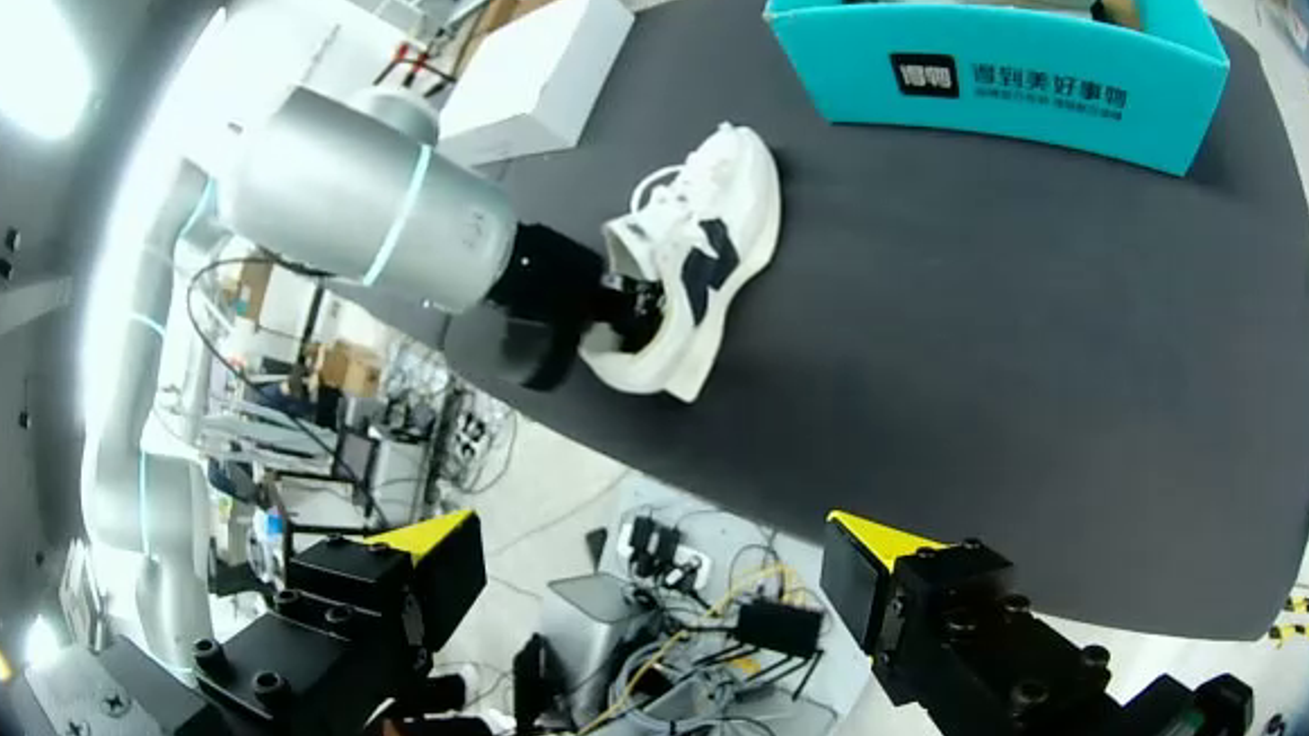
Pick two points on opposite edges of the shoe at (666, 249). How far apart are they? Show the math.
Real size: about 13.5 cm
Edges: (612, 220), (739, 289)
Size in pixels = sqrt((739 - 612)^2 + (289 - 220)^2) = 145 px
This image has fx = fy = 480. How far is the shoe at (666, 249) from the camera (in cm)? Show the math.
Distance from the camera = focal length * real size / size in pixels = 480 * 13.5 / 145 = 44.7 cm
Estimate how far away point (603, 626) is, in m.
0.968
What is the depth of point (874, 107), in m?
0.383
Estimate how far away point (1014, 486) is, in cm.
28.2
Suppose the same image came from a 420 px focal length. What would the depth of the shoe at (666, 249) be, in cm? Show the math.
Distance from the camera = focal length * real size / size in pixels = 420 * 13.5 / 145 = 39.1 cm
